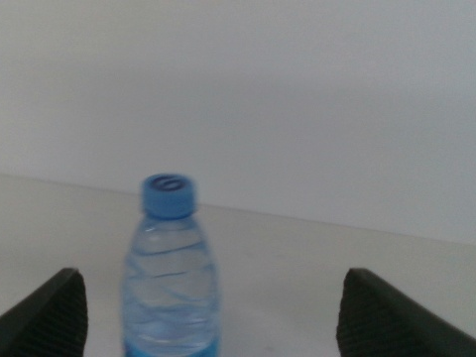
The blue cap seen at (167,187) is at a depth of 23.4 centimeters.
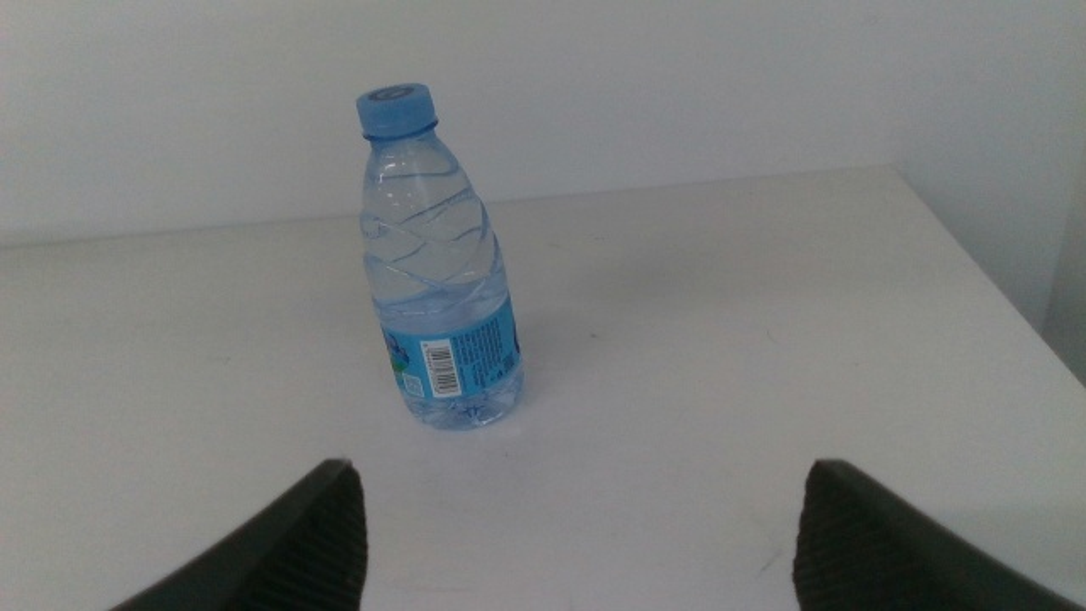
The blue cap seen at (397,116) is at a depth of 31.5 centimeters.
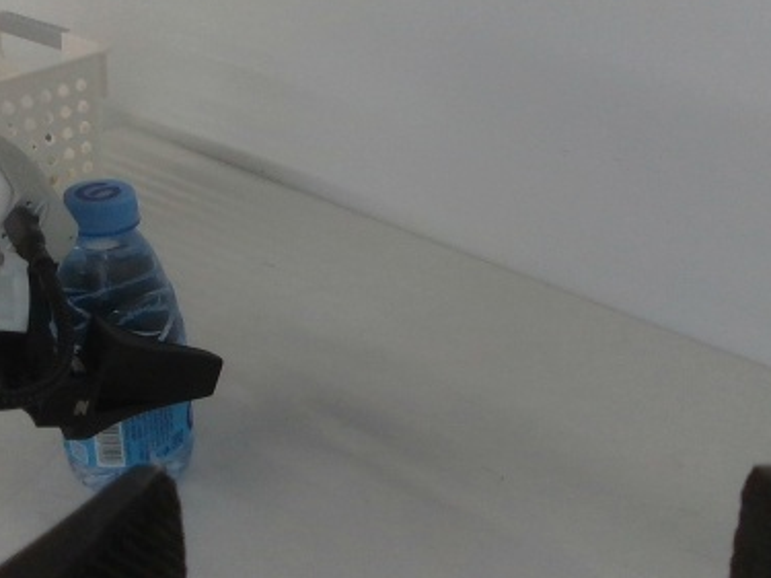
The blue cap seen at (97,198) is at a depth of 41.5 centimeters.
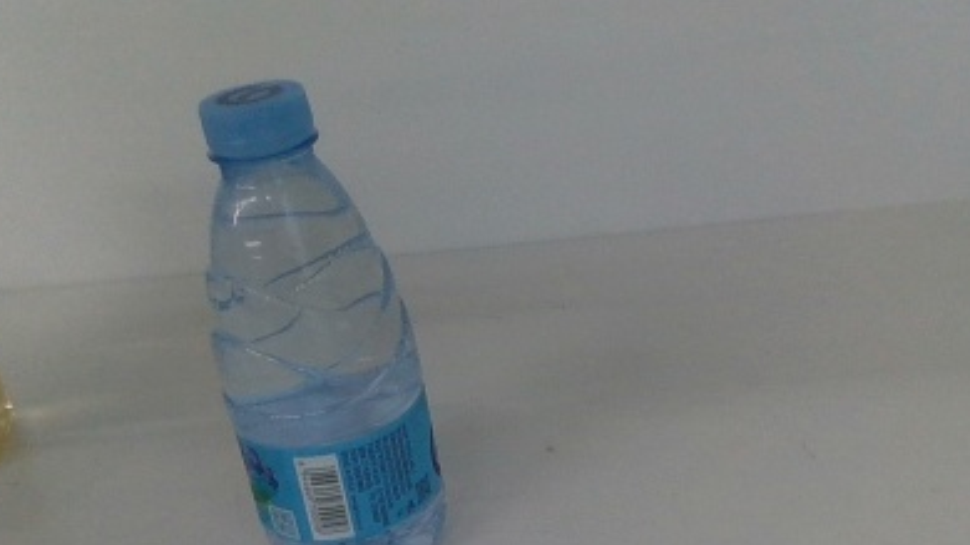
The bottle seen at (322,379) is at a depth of 34.4 centimeters.
